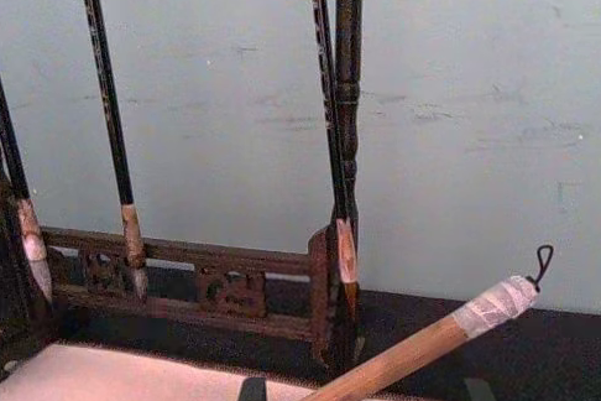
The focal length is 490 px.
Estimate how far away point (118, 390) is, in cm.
34.2
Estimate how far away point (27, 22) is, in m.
0.458
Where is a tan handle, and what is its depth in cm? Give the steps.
Pixel: (513, 295)
Edge pixels: (406, 338), (422, 366)
Span in the image = sqrt((422 - 406)**2 + (366 - 338)**2) = 32 px
True span ~ 1.3 cm
Distance = focal length * true span / span in the image = 490 * 1.3 / 32 = 19.9 cm
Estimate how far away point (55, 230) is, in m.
0.338
